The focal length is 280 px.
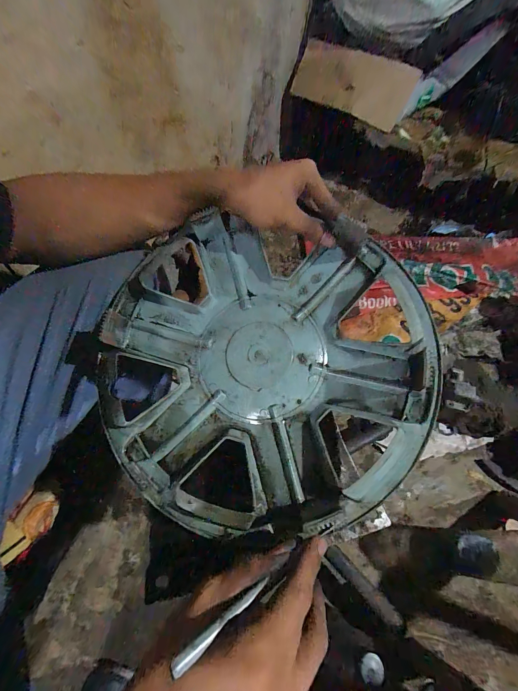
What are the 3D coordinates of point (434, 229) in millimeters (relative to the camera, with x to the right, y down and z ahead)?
(745, -490, 1194)

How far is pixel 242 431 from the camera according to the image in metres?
0.306

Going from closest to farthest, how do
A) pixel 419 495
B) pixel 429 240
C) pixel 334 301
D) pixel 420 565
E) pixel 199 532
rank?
pixel 199 532 < pixel 334 301 < pixel 420 565 < pixel 419 495 < pixel 429 240

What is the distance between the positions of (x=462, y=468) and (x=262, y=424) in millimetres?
700

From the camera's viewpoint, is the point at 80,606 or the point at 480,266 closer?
the point at 80,606

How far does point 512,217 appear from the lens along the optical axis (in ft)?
3.653

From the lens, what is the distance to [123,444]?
29.3 cm

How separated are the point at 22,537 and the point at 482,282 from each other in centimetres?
143.4

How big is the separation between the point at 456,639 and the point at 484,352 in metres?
0.706

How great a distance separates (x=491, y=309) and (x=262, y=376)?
104.2cm

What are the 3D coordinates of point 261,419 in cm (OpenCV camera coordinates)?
(0.3, 8.1, 30.6)

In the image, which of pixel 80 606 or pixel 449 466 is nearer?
pixel 80 606

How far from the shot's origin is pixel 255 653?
15.3cm

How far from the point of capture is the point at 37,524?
0.420 meters

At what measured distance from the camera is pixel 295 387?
0.999 feet

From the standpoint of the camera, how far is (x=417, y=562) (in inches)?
23.73

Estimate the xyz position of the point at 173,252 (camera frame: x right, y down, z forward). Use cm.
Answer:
(-10.3, -11.1, 33.6)

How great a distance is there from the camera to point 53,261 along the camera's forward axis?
1.040 feet

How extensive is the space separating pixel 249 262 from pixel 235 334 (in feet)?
0.301

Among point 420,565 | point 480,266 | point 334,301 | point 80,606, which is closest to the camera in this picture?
point 334,301

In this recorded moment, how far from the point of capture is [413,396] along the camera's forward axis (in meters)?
0.277

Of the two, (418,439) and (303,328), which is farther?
(303,328)

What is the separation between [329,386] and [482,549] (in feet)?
1.870
